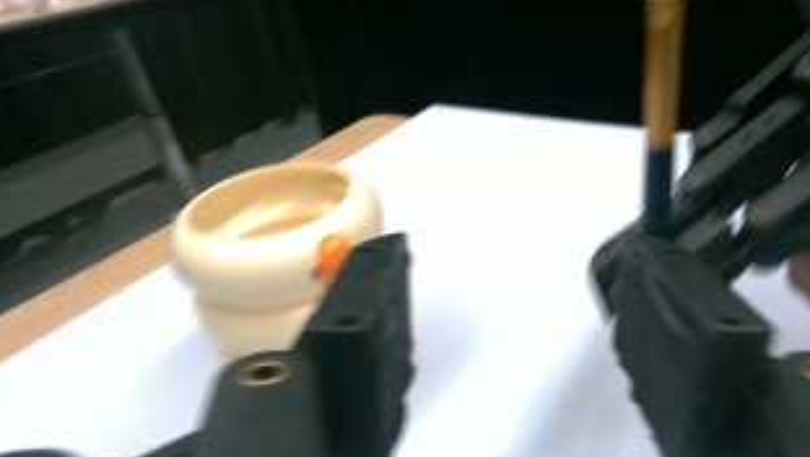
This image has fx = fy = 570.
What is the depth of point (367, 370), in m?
0.08
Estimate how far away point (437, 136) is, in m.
0.60
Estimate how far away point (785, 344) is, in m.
0.31
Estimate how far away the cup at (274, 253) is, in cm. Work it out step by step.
Real size ~ 9.4 cm
Endpoints: (195, 294), (378, 202)
Size in pixels = sqrt((378 - 195)**2 + (294 - 202)**2) = 205 px
Distance from the camera = focal length * real size / size in pixels = 570 * 9.4 / 205 = 26.1 cm
